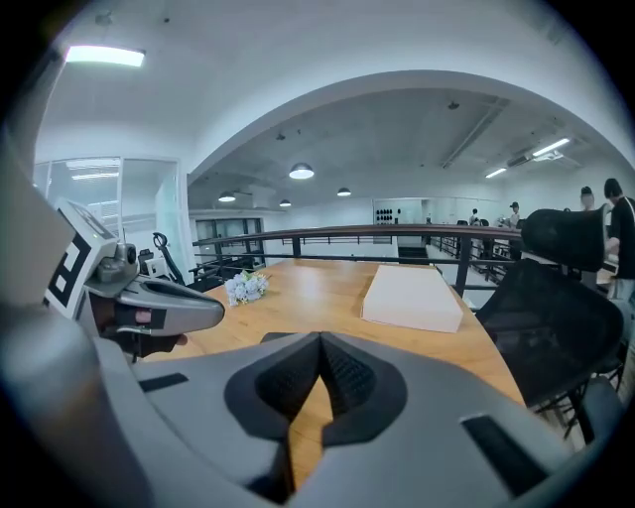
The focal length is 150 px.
Compute the depth of the spot at (297, 240) in camera coordinates. Use metres. Return JSON.
Answer: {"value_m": 1.272}
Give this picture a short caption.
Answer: A gripper over a wooden desk with a pale box and flowers in a bright, open room.
Estimate depth: the spot at (433, 273). Use metres. Return JSON.
Answer: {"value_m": 0.479}
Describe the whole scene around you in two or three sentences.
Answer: A gripper with dark jaws points at a wooden desk that holds a pale box and some light-coloured flowers, with another gripper-like device bearing a black-and-white marker on the left. A black mesh chair stands on the right, and a dark railing runs behind the desk. Beyond it is a bright white room with ceiling lights and a few people on the right.
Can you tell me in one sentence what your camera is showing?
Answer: It shows a wooden desk with a pale box and a small bunch of flowers on it, seen past a gripper's jaws in a large white room.
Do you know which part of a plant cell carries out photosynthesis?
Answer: Photosynthesis takes place in the chloroplasts.
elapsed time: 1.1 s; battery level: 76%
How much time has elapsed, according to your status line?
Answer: The elapsed time is 1.1 s.
Work out how far the box located at (413, 296) is from the camera's viewpoint. Use metres. Return JSON.
Answer: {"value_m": 0.352}
How much depth separates the spot at (379, 316) from the spot at (424, 230) in metres? Return JSON.
Answer: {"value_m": 0.480}
